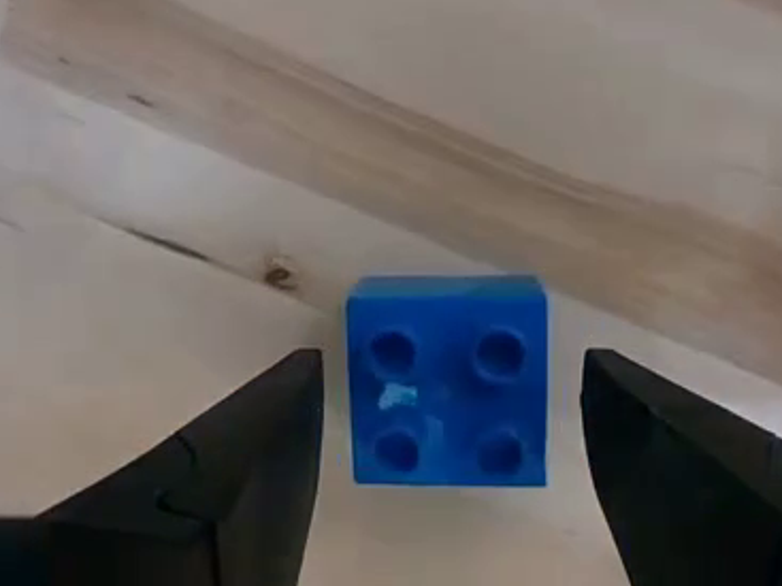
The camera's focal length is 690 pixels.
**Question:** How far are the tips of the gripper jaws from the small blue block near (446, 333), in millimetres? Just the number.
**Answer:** 10

